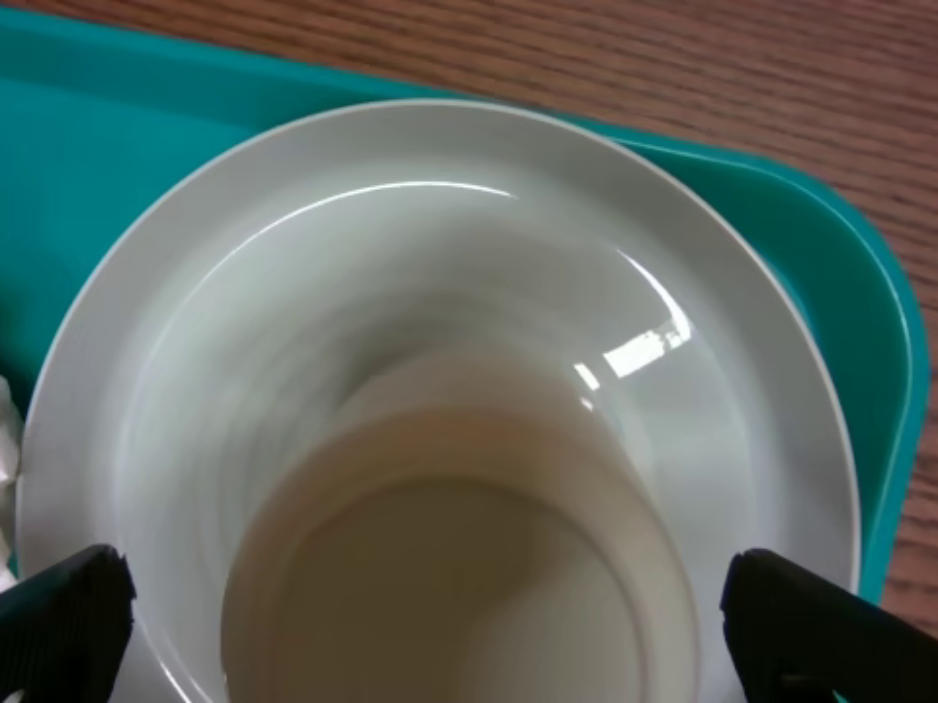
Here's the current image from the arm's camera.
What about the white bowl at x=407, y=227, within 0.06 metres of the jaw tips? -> No.
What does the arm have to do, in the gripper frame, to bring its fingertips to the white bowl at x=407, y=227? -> Left 0.005 metres, up 0.034 metres and forward 0.082 metres.
